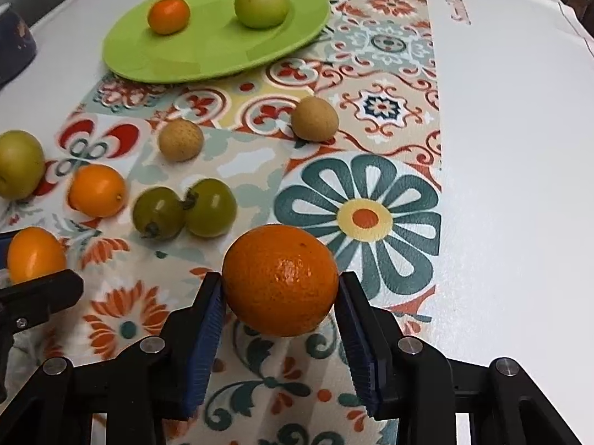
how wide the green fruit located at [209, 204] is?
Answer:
~2.5 centimetres
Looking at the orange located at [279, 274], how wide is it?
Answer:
~3.9 centimetres
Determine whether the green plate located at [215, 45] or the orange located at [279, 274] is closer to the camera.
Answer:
the orange
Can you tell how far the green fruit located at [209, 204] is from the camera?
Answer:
~16.0 centimetres
